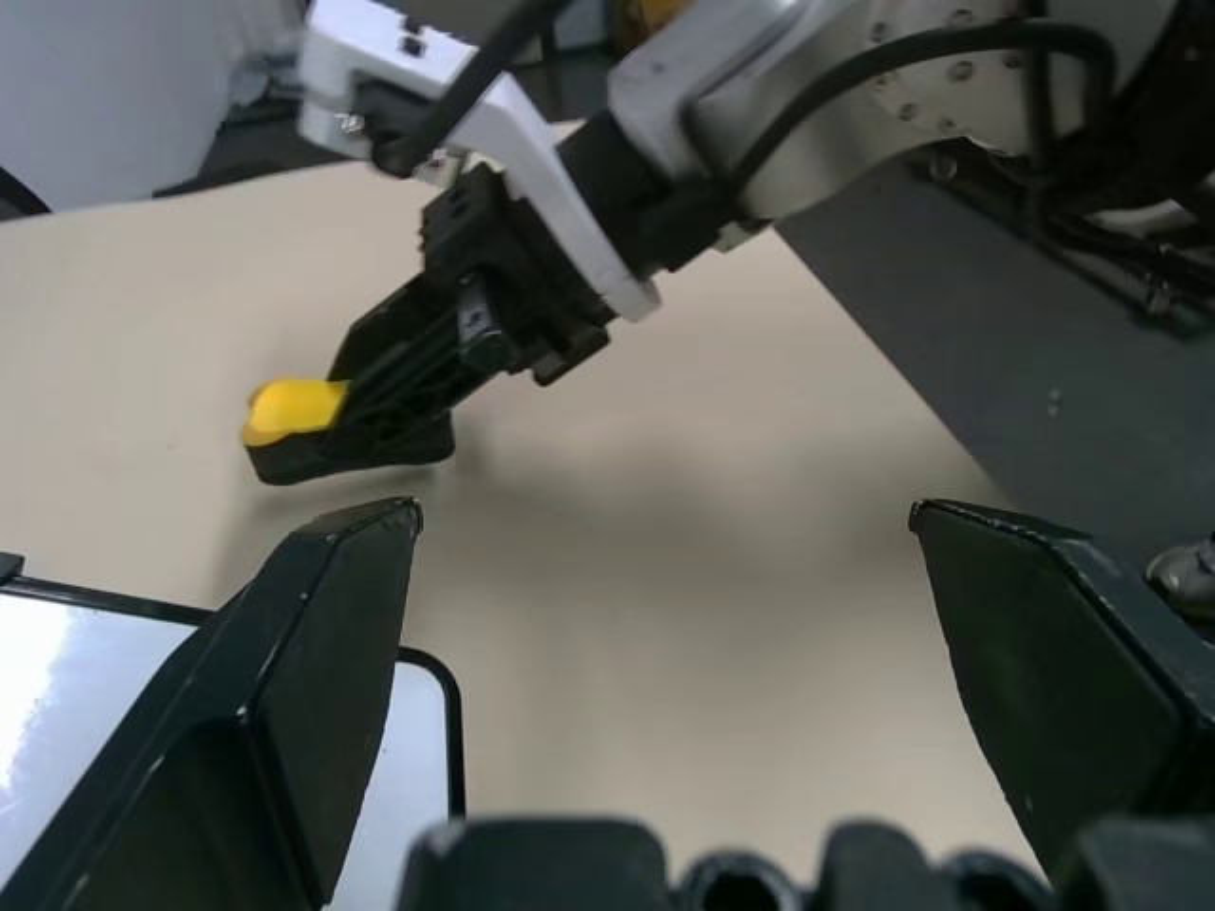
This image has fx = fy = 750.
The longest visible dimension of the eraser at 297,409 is 0.034 metres.
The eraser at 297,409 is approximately 0.020 metres in width.
